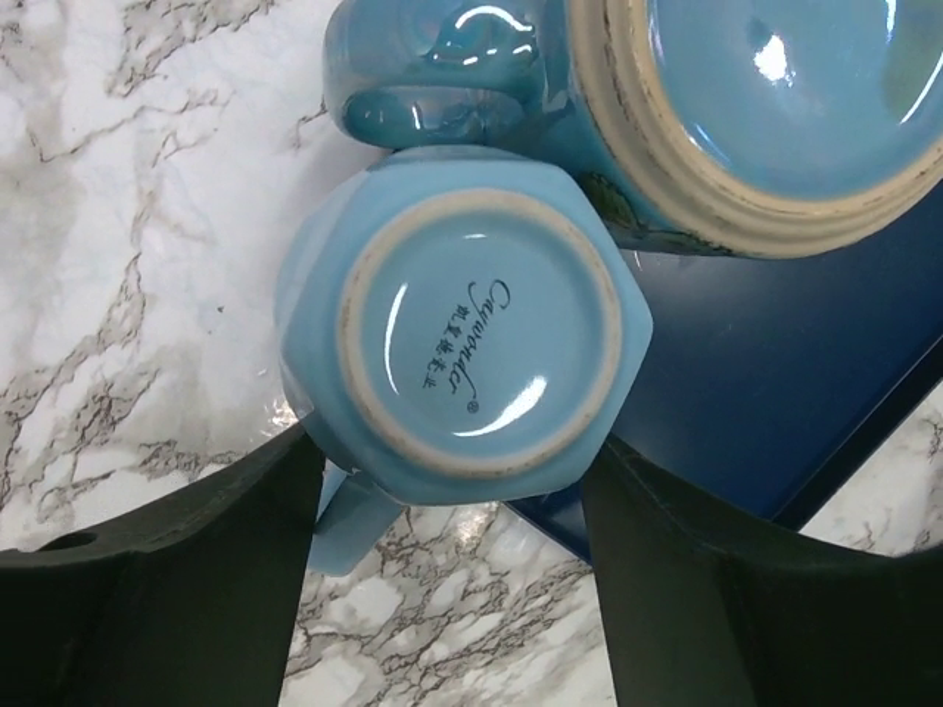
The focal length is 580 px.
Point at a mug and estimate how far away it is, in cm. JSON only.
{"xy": [463, 317], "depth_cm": 9.5}
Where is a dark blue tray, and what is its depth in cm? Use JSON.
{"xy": [784, 367], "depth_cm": 23.1}
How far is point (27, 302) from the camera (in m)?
0.198
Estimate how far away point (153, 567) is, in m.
0.069
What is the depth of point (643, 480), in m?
0.100
